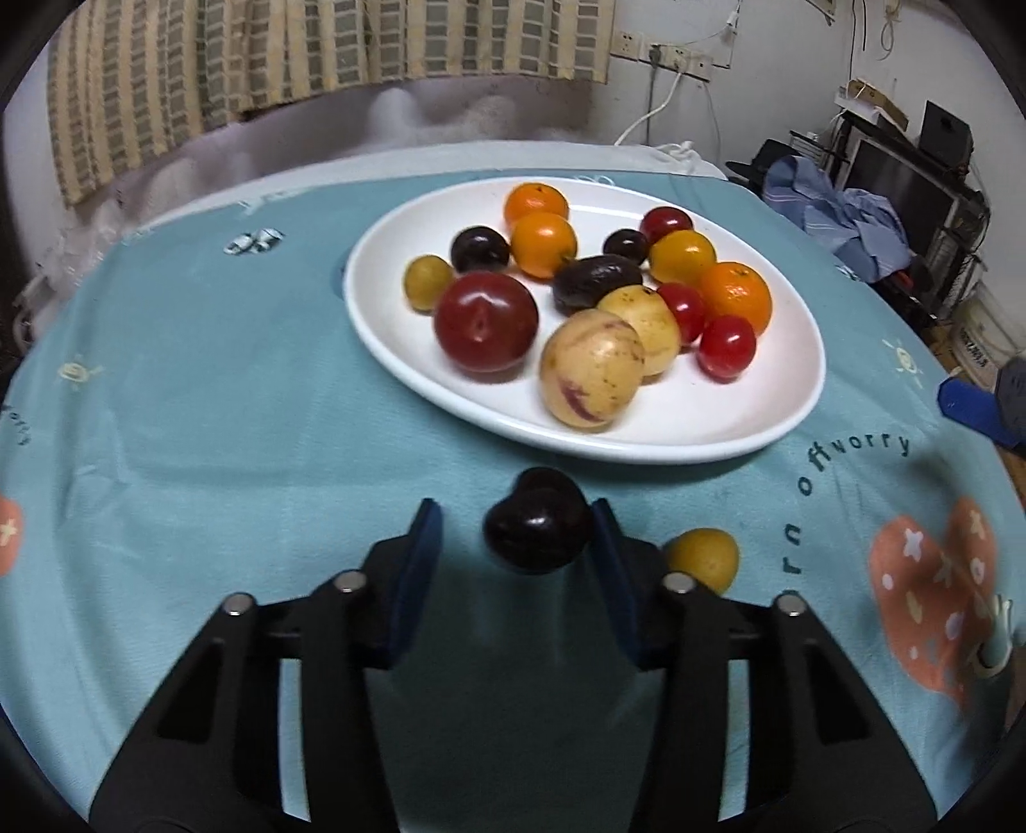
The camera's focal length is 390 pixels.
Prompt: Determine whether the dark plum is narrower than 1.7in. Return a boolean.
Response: true

